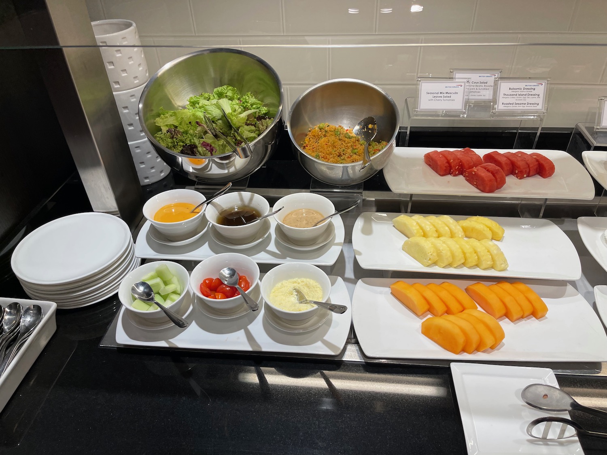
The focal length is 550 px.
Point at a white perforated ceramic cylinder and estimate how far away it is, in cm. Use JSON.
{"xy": [121, 53], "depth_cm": 105.2}
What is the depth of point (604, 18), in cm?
119.3
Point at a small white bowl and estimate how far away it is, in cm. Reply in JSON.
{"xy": [213, 273], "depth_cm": 94.0}
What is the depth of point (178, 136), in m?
1.051
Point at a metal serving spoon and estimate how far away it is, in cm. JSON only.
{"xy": [149, 297], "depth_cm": 88.8}
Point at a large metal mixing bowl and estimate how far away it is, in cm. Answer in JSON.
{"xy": [206, 81], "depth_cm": 112.3}
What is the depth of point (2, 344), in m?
0.866
